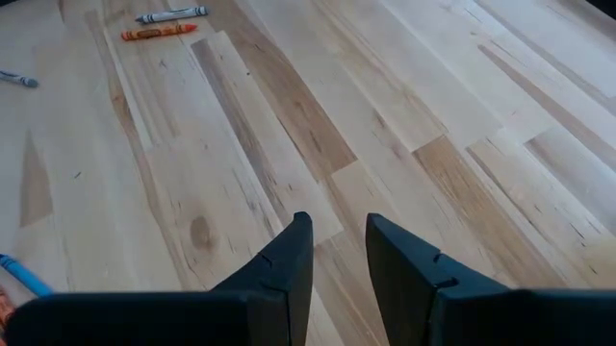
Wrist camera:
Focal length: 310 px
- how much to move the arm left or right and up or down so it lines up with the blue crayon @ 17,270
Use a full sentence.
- Aiming the tool tip at the blue crayon @ 17,270 without moving forward requires 26.3 centimetres to the left and 11.4 centimetres down.
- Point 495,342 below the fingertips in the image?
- Yes.
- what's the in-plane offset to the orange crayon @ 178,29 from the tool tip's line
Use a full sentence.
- The lateral and vertical move bringing the gripper in line with the orange crayon @ 178,29 is 17.3 centimetres to the left and 8.6 centimetres up.
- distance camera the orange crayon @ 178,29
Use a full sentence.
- In camera coordinates, the orange crayon @ 178,29 has a depth of 37.0 centimetres.
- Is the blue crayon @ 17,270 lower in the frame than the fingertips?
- Yes.
